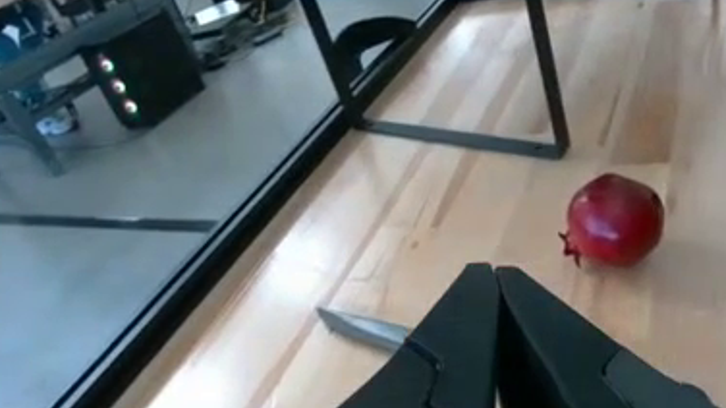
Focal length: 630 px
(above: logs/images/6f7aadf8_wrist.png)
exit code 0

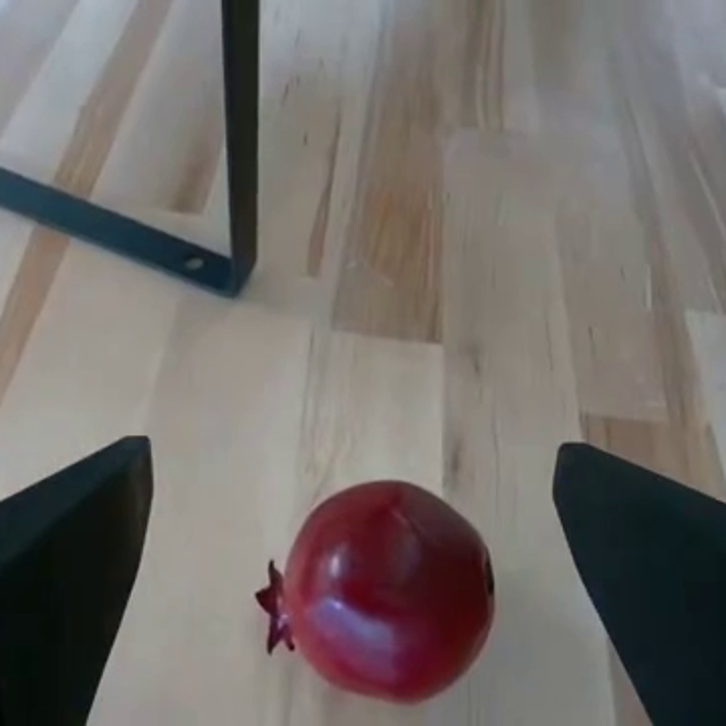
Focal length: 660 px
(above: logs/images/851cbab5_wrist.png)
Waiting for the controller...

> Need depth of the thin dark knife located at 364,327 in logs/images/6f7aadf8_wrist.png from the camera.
About 33.9 centimeters from the camera.
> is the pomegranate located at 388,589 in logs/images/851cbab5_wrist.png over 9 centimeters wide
No
